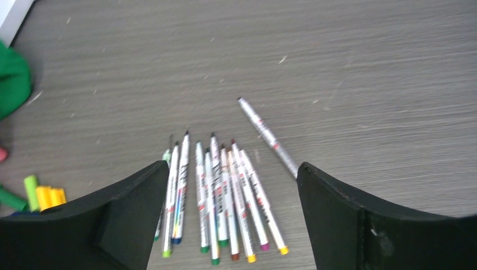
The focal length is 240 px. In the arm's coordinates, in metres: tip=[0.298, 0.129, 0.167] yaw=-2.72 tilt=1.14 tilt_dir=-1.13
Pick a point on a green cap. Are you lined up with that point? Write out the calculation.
Green cap: pixel (224, 242)
Where the gripper would land if lowered straight down: (238, 184)
Error right in the picture ≈ -0.016 m
Error up in the picture ≈ -0.064 m
Picture right, in the arm's axes = (cos(yaw), sin(yaw)) = (cos(-2.72), sin(-2.72)) = (-0.912, -0.409)
Picture up, in the arm's axes = (-sin(yaw), cos(yaw)) = (0.409, -0.912)
Move = error right × picture right + error up × picture up = -0.016 × (-0.912, -0.409) + (-0.064) × (0.409, -0.912) = (-0.012, 0.065) m
New position = tip + move = (0.298, 0.129) + (-0.012, 0.065) = (0.286, 0.194) m
Length of the move = √((-0.012)² + 0.065²) = 0.066 m
Lined up (within 0.02 m)? 0.066 ≥ 0.02, so no
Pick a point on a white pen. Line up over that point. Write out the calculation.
White pen: pixel (264, 203)
Where the gripper would land if lowered straight down: (238, 184)
Error right in the picture ≈ 0.030 m
Error up in the picture ≈ -0.022 m
Picture right, in the arm's axes = (cos(yaw), sin(yaw)) = (cos(-2.72), sin(-2.72)) = (-0.912, -0.409)
Picture up, in the arm's axes = (-sin(yaw), cos(yaw)) = (0.409, -0.912)
Move = error right × picture right + error up × picture up = 0.030 × (-0.912, -0.409) + (-0.022) × (0.409, -0.912) = (-0.036, 0.008) m
New position = tip + move = (0.298, 0.129) + (-0.036, 0.008) = (0.262, 0.137) m
Length of the move = √((-0.036)² + 0.008²) = 0.037 m
Lined up before the move (within 0.02 m)? 0.037 ≥ 0.02, so no
